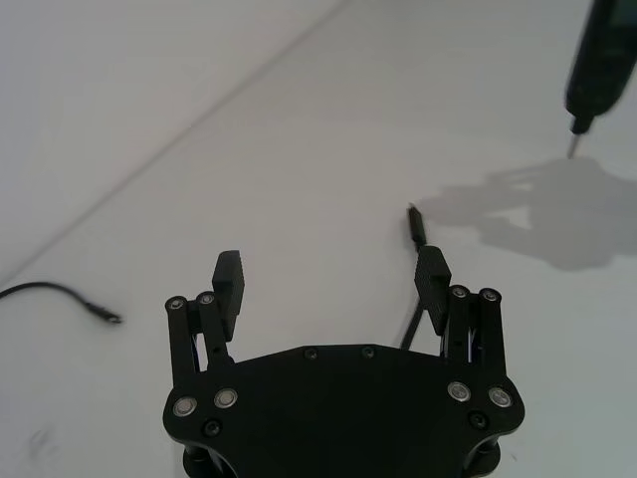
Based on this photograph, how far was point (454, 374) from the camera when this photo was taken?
4.38 inches

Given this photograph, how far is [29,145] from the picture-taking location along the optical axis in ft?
1.15

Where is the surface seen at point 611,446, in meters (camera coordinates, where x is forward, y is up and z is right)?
(0.159, -0.084, 0.120)

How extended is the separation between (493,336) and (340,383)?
6.2 centimetres

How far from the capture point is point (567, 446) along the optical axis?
0.535 feet

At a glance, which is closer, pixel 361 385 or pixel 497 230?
pixel 361 385

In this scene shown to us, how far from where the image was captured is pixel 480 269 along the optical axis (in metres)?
0.23

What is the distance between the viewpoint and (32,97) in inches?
13.54

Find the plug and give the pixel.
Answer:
[415, 225]

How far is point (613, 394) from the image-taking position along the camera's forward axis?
0.557 feet

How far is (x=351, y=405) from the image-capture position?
0.11 meters

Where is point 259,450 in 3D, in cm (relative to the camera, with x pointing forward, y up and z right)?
(9.7, -5.2, -1.4)

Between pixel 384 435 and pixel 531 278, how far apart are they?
0.521 ft

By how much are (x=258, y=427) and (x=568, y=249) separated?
0.20 meters

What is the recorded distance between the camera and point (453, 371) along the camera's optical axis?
11.2 cm

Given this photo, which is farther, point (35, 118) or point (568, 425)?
point (35, 118)

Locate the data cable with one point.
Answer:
(409, 326)

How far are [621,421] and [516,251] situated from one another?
0.10 meters

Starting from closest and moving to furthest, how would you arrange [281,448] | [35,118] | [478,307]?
[281,448] → [478,307] → [35,118]
